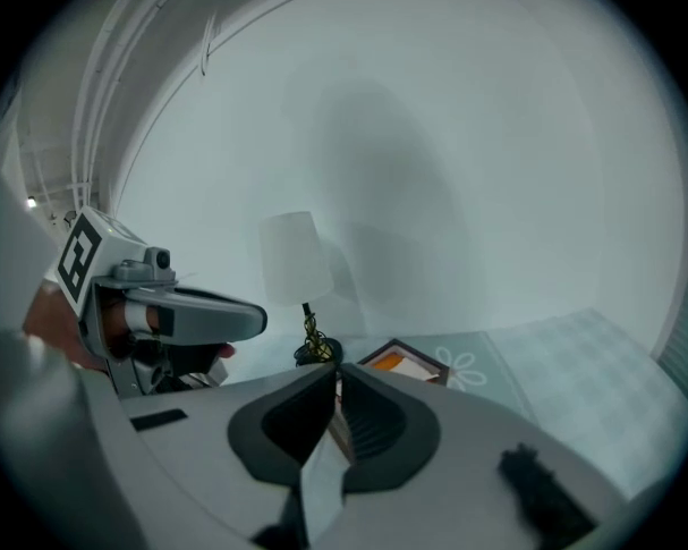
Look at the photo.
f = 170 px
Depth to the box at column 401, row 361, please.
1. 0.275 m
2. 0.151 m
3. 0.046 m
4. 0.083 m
1.
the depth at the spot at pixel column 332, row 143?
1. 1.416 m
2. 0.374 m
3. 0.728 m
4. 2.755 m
2.
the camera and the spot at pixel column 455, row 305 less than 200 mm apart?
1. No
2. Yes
1.
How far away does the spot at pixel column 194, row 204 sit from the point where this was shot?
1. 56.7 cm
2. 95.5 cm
1.
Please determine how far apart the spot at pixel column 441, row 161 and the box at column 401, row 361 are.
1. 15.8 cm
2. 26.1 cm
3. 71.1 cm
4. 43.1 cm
4.
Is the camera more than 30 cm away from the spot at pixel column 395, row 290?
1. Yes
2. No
1.
